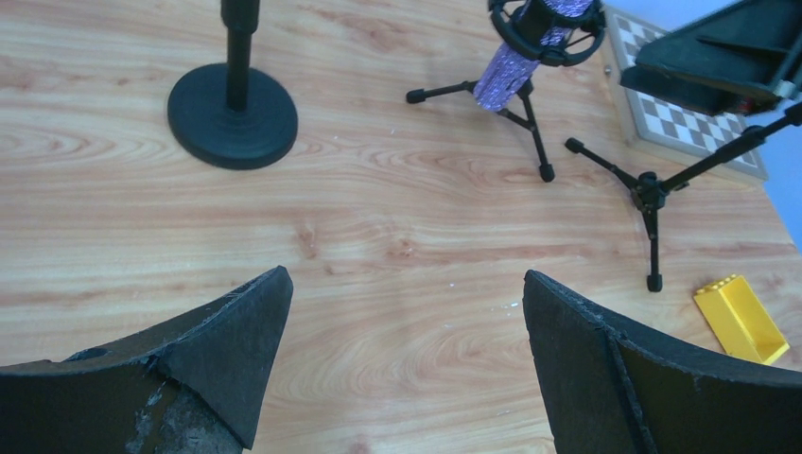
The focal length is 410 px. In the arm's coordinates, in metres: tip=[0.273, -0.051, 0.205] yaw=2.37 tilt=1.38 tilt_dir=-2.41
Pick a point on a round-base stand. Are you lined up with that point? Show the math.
Round-base stand: pixel (233, 113)
Going straight down, the gripper lands at: (316, 365)
Gap right in the image ≈ -0.098 m
Gap up in the image ≈ 0.201 m
Image right, in the arm's axes = (cos(yaw), sin(yaw)) = (cos(2.37), sin(2.37)) = (-0.717, 0.697)
Image up, in the arm's axes = (-sin(yaw), cos(yaw)) = (-0.697, -0.717)
Move = gap right × image right + gap up × image up = -0.098 × (-0.717, 0.697) + 0.201 × (-0.697, -0.717) = (-0.070, -0.212) m
New position = tip + move = (0.273, -0.051) + (-0.070, -0.212) = (0.203, -0.263) m
Distance to move = √((-0.070)² + (-0.212)²) = 0.223 m
Lined up (within 0.02 m)? 0.223 ≥ 0.02, so no
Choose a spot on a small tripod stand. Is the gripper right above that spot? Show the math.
Small tripod stand: pixel (530, 123)
Going straight down, the gripper lands at: (316, 365)
Gap right in the image ≈ 0.211 m
Gap up in the image ≈ 0.279 m
Image right, in the arm's axes = (cos(yaw), sin(yaw)) = (cos(2.37), sin(2.37)) = (-0.717, 0.697)
Image up, in the arm's axes = (-sin(yaw), cos(yaw)) = (-0.697, -0.717)
Move = gap right × image right + gap up × image up = 0.211 × (-0.717, 0.697) + 0.279 × (-0.697, -0.717) = (-0.346, -0.053) m
New position = tip + move = (0.273, -0.051) + (-0.346, -0.053) = (-0.073, -0.104) m
Distance to move = √((-0.346)² + (-0.053)²) = 0.350 m
Lined up (within 0.02 m)? 0.350 ≥ 0.02, so no
